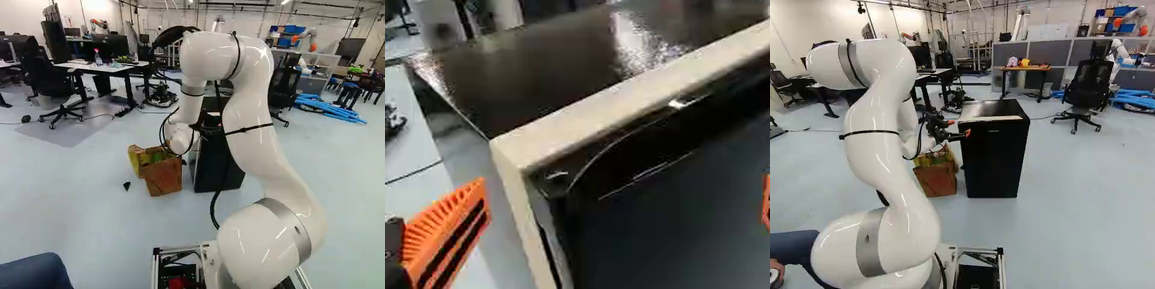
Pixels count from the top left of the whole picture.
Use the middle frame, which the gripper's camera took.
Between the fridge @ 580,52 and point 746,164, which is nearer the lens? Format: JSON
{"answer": "point 746,164"}
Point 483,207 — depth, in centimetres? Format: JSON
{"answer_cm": 19.2}
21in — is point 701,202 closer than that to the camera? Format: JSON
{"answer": true}
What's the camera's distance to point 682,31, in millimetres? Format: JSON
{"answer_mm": 368}
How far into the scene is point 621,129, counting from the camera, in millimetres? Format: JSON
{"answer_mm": 211}
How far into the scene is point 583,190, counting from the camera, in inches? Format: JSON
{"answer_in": 7.4}
